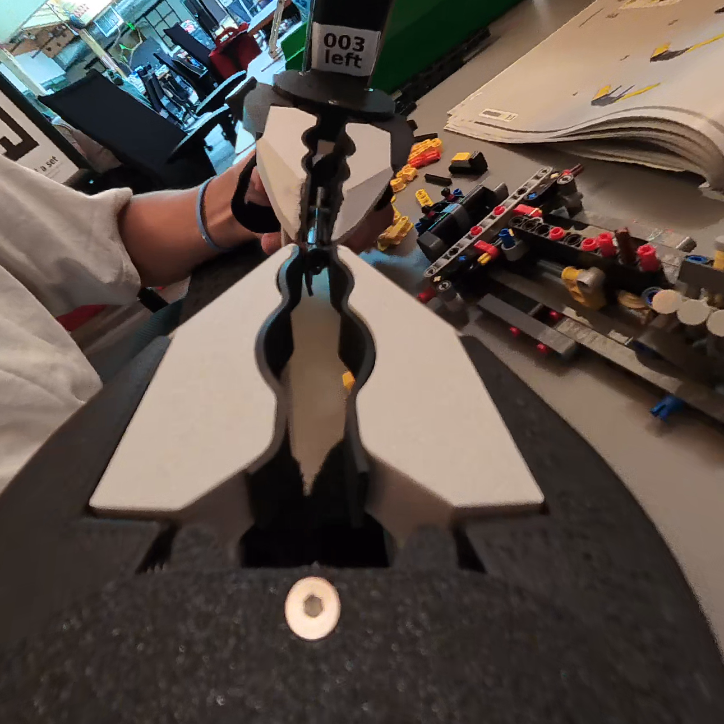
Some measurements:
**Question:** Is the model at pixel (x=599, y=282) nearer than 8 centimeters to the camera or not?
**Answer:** No

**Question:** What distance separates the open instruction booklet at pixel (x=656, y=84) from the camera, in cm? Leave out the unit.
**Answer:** 22.3

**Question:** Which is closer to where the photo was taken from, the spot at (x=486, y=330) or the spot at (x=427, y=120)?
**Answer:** spot at (x=486, y=330)

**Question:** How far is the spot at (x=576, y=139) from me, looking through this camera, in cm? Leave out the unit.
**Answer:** 25.3

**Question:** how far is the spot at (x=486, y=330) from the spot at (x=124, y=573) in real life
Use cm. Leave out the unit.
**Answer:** 20.0

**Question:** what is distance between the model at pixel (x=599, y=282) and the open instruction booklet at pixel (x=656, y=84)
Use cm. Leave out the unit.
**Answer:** 12.7

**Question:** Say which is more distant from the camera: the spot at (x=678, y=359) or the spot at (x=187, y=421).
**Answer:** spot at (x=678, y=359)

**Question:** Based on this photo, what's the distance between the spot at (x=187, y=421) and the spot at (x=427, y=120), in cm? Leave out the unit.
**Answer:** 43.0

